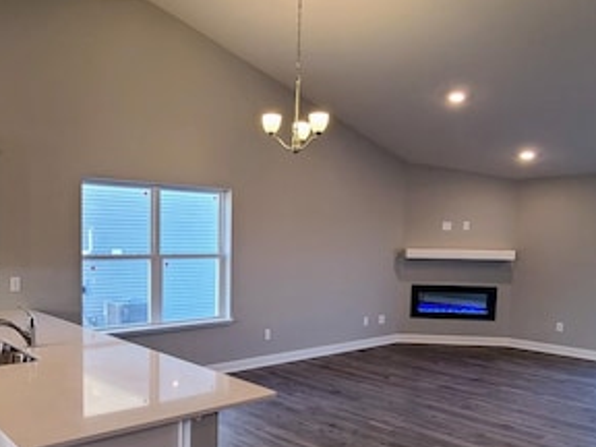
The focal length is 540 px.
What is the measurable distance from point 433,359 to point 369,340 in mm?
906

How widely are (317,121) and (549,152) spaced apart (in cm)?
440

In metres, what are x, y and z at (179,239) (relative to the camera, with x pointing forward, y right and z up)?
(5.49, -1.26, -0.18)

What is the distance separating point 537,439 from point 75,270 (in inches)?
157

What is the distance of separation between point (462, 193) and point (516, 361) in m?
2.50

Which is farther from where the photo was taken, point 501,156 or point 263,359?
point 501,156

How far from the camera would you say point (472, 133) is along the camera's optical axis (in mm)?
7044

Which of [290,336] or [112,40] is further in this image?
[290,336]

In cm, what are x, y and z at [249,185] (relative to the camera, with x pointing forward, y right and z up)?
(604, -58, 39)

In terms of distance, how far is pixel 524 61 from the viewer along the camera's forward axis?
524 centimetres

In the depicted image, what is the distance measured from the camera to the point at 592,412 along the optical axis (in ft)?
17.2

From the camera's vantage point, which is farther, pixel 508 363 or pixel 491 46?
pixel 508 363

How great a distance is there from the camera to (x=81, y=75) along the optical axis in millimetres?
4525

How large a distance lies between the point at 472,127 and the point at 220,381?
5.45 m

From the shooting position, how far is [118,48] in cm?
481

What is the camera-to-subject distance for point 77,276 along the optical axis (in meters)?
4.46

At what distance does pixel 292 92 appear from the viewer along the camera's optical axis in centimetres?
648

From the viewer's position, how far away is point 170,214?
541 centimetres

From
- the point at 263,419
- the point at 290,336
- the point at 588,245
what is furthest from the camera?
the point at 588,245

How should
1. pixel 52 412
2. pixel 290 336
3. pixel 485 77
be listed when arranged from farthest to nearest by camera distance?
1. pixel 290 336
2. pixel 485 77
3. pixel 52 412

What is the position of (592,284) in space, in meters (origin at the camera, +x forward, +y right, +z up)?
(7.87, 3.81, -0.88)

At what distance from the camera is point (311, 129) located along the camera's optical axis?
4111 millimetres

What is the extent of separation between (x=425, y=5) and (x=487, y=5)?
44 cm
